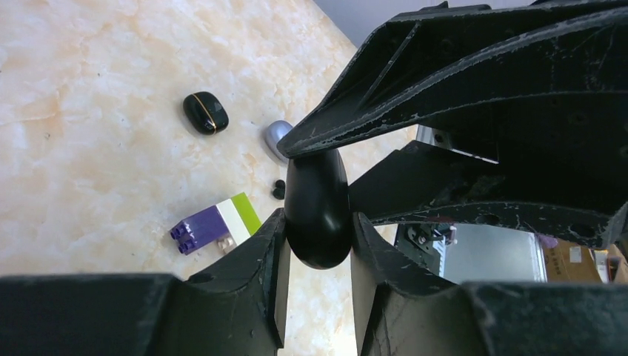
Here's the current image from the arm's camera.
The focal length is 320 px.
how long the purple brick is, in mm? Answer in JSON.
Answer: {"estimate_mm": 48}
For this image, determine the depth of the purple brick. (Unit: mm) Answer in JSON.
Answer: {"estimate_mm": 311}
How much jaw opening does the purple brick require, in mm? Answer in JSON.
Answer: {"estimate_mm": 31}
